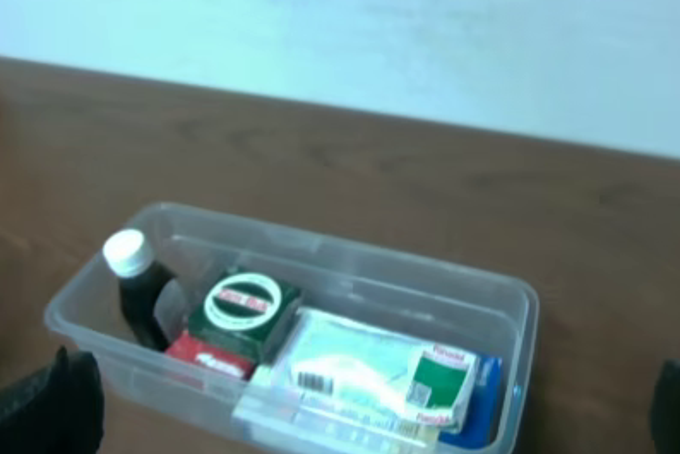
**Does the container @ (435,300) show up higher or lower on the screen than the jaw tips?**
Higher.

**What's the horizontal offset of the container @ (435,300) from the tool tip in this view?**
Right: 4.2 cm.

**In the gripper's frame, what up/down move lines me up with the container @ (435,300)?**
Down: 16.2 cm.

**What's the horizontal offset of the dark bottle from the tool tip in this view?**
Left: 17.0 cm.

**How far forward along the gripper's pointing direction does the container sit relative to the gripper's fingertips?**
26.3 cm.

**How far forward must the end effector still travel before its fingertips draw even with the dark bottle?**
26.9 cm.

